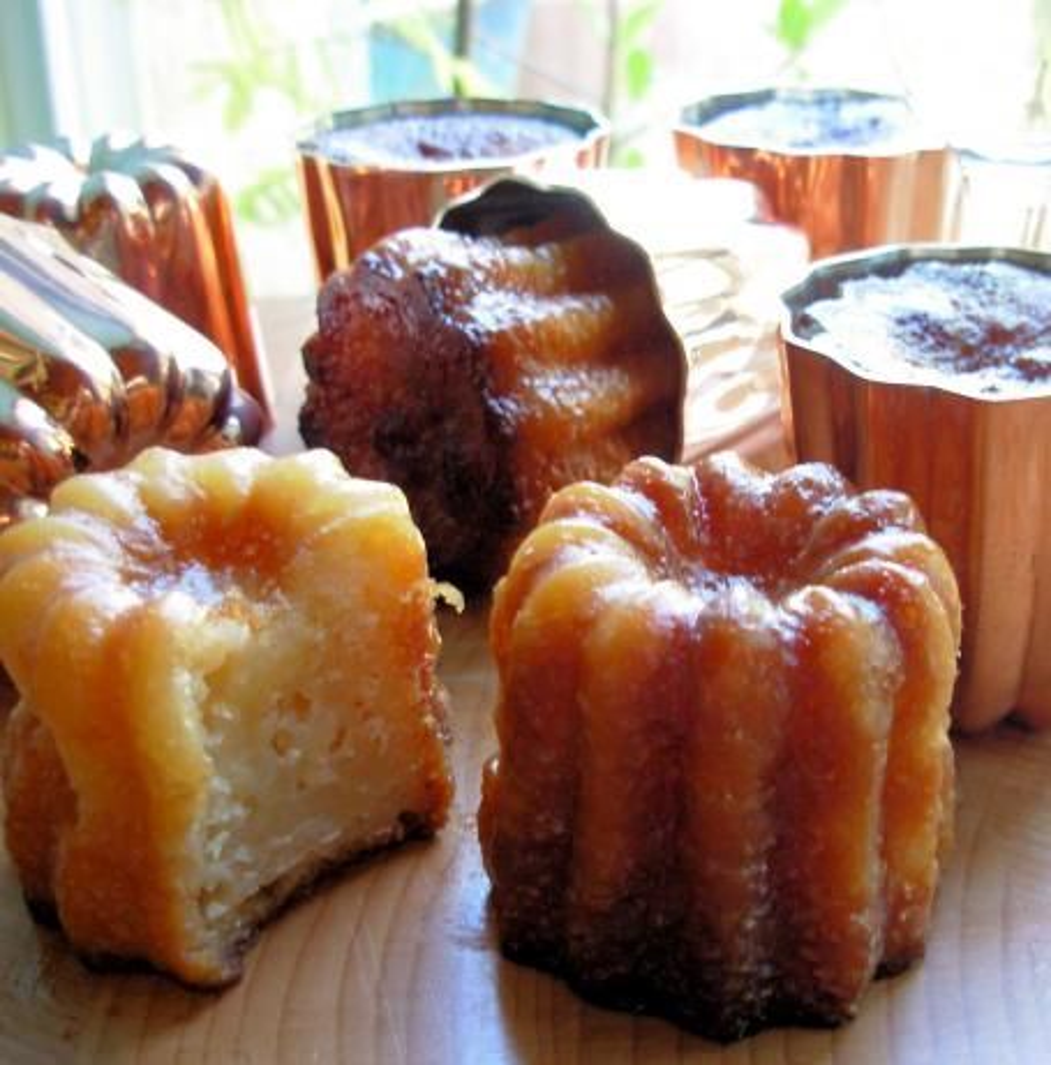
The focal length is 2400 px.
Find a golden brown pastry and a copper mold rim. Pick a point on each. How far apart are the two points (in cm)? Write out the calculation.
Golden brown pastry: at (724, 742), depth ≈ 26.6 cm
Copper mold rim: at (460, 107), depth ≈ 43.9 cm
Offset in the image plane ≈ 10.7 cm
Depth offset = 43.9 − 26.6 = 17.3 cm
Total distance = √(offset in the image plane² + depth offset²) = √(10.7² + 17.3²) = 20.3 cm
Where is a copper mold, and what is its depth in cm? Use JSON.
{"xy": [419, 183], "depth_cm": 39.5}
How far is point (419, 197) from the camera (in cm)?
39.6
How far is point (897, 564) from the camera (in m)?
0.275
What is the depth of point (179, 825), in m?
0.273
